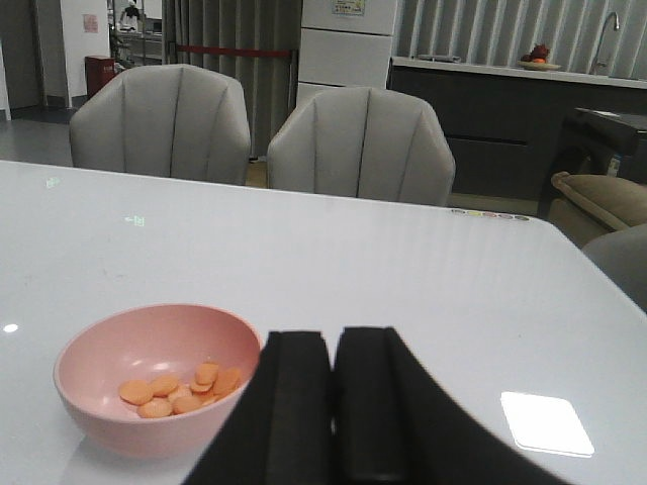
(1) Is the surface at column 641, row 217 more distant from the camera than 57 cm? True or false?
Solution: True
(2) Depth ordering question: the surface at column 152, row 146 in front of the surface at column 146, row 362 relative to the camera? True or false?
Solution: False
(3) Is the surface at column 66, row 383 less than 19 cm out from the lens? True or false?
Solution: False
